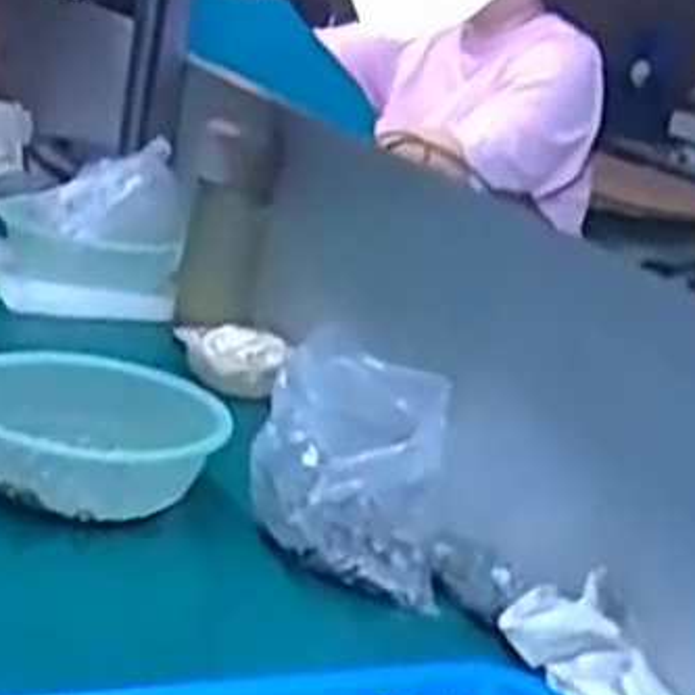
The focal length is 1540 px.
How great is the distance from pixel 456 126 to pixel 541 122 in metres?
0.12

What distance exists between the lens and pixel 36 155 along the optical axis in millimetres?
1892

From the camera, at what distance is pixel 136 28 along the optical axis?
1693mm

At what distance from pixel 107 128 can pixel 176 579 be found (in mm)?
962

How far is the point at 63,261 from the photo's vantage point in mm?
1391

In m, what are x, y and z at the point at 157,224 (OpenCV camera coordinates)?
(-0.175, -0.114, 1.415)

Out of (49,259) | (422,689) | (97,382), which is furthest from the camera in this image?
(49,259)

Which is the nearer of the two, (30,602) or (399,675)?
(399,675)

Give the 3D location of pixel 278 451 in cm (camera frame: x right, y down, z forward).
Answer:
(-4.4, 6.7, 99.1)

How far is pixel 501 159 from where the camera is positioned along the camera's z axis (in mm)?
2179

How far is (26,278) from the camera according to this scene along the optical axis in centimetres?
137.8

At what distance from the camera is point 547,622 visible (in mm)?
901

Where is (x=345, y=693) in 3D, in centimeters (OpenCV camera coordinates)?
(-0.1, 17.1, 75.9)

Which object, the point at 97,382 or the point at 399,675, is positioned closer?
the point at 399,675

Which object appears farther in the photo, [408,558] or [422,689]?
[408,558]

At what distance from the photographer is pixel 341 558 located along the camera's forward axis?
0.97 m

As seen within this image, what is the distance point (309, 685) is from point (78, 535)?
0.27 m

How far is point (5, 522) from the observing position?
38.50 inches

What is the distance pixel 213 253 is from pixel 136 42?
0.42m

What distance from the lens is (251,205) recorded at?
4.560ft

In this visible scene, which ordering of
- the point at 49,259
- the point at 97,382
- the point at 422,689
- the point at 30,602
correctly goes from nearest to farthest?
1. the point at 422,689
2. the point at 30,602
3. the point at 97,382
4. the point at 49,259

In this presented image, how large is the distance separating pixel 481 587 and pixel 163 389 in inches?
10.15

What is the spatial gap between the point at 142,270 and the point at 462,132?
94.2 centimetres
